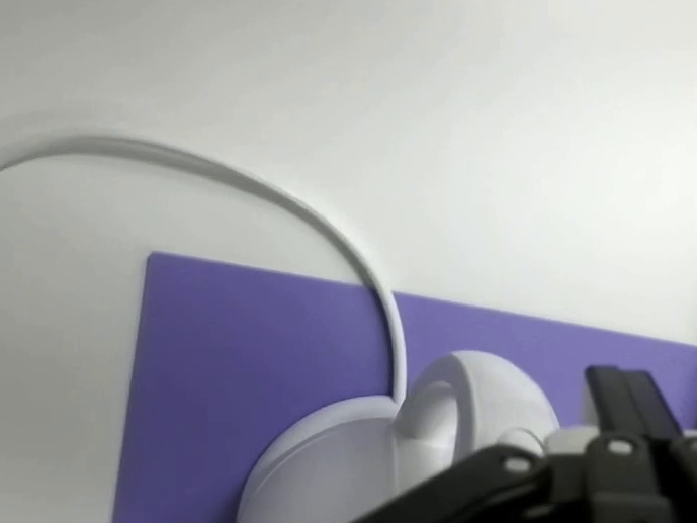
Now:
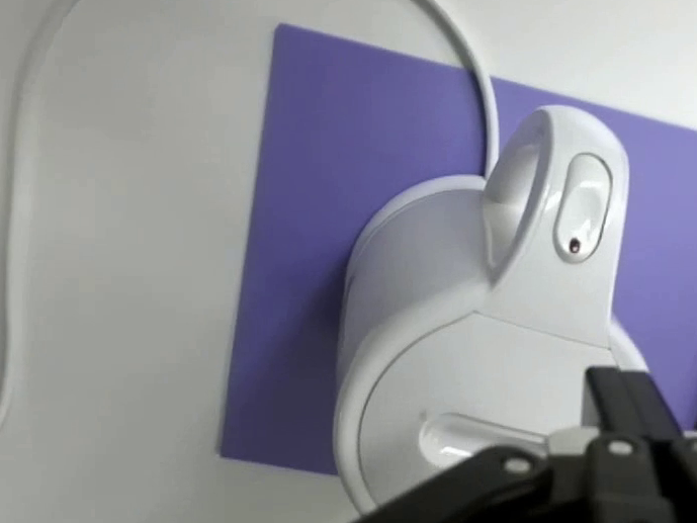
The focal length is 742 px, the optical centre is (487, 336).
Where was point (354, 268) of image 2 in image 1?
[247, 509]
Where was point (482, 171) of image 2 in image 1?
[390, 393]
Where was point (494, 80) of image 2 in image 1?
[397, 296]
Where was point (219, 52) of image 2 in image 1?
[80, 284]
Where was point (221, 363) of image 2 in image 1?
out of view
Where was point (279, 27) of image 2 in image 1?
[152, 256]
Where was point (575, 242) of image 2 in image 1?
out of view
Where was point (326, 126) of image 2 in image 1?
[209, 356]
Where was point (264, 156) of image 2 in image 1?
[136, 393]
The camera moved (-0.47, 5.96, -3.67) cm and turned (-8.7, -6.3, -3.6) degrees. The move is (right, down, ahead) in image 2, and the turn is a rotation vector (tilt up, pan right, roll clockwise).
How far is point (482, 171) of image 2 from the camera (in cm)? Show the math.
Match in image 1: (390, 393)
Lens distortion: small
With the camera's turn undone = (390, 393) rotated by (8.7, 6.3, 3.6) degrees = (472, 276)
Parallax in y = 276 - 171 = 105 px
Pixels from centre = 276 - 336 = -60 px
Depth = (focal length × move down - pixels from centre × move ahead) / parallax = (742 × 5.96 - (-60) × (-3.67)) / 105 = (4422.32 - 220.2) / 105 = 4202.12 / 105 = 40.0 cm
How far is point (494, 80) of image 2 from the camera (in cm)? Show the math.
Match in image 1: (397, 296)
Lens distortion: small
With the camera's turn undone = (397, 296) rotated by (8.7, 6.3, 3.6) degrees = (484, 179)
Parallax in y = 179 - 80 = 99 px
Pixels from centre = 179 - 336 = -157 px
Depth = (focal length × move down - pixels from centre × move ahead) / parallax = (742 × 5.96 - (-157) × (-3.67)) / 99 = (4422.32 - 576.19) / 99 = 3846.13 / 99 = 38.8 cm
